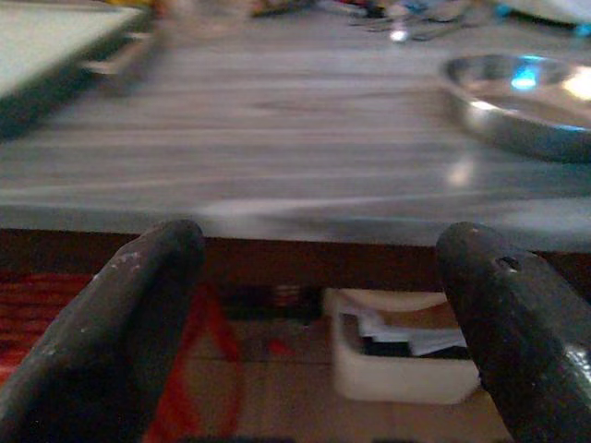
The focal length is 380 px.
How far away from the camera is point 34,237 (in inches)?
6.71

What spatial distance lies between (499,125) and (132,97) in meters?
0.240

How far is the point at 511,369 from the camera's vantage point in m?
0.068

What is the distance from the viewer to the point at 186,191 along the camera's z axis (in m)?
0.183

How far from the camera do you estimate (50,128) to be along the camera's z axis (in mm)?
225

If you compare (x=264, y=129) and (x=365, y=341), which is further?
(x=365, y=341)

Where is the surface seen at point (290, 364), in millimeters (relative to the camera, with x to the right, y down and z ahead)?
(-26, 331, 862)

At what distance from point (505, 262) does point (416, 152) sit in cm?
15.5

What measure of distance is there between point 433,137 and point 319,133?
0.234 feet

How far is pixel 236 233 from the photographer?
16.7cm

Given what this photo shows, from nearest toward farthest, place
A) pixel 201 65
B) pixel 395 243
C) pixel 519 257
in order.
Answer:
pixel 519 257 → pixel 395 243 → pixel 201 65

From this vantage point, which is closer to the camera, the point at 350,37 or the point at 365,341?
the point at 350,37

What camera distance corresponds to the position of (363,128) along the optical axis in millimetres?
240

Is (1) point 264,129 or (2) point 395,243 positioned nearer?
(2) point 395,243

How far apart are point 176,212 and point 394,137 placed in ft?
0.456

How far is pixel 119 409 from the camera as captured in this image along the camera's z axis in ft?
0.203

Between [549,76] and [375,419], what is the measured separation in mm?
744

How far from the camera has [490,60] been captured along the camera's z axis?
27.4cm

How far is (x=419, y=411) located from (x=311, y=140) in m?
0.782

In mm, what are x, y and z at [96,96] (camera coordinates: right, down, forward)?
(-146, -88, 263)

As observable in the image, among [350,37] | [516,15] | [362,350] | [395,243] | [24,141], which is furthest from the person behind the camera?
[362,350]

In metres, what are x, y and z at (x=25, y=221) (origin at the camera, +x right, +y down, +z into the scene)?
(-0.126, 0.000, 0.169)

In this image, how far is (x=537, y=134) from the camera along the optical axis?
0.194m
